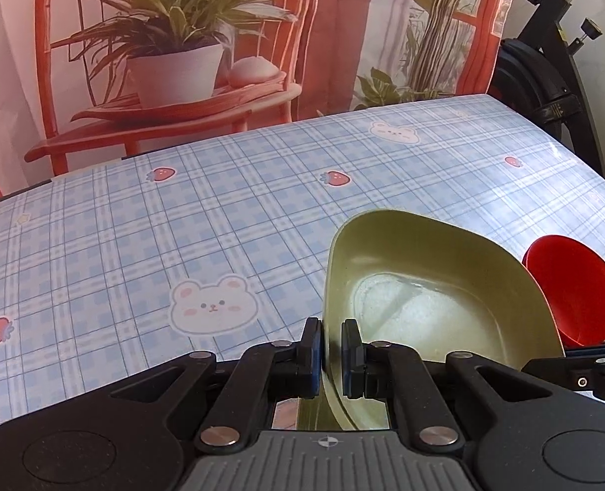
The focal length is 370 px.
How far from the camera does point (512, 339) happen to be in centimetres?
18.7

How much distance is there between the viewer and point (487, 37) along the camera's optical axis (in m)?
0.644

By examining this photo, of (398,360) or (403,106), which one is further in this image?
(403,106)

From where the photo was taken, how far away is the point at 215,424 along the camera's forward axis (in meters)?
0.063

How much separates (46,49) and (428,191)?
0.484 meters

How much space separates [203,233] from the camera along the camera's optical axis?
30.5 cm

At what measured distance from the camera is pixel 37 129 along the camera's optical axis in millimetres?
396

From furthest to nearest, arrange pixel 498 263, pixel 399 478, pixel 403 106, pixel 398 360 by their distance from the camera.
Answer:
pixel 403 106 → pixel 498 263 → pixel 398 360 → pixel 399 478

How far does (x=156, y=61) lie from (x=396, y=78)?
1.484ft

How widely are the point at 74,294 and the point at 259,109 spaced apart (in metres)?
0.426

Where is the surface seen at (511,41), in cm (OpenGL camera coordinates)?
(51.6, 51.3, -72.9)

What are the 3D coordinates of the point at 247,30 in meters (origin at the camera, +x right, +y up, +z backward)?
(-0.081, 0.299, -0.457)

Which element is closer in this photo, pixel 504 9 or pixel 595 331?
pixel 595 331

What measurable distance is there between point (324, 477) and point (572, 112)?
3.050 ft

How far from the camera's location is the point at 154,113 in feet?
1.576

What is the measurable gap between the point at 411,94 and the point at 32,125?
0.689m

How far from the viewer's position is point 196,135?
1.761 ft

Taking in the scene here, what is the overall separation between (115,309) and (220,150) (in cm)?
21.2

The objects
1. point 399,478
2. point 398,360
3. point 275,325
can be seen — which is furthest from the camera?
point 275,325

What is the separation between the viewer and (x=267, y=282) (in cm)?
27.8

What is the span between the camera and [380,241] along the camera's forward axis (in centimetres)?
20.4

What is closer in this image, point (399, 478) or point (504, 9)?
point (399, 478)

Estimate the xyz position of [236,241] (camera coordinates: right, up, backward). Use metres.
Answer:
(-0.054, 0.003, -0.302)
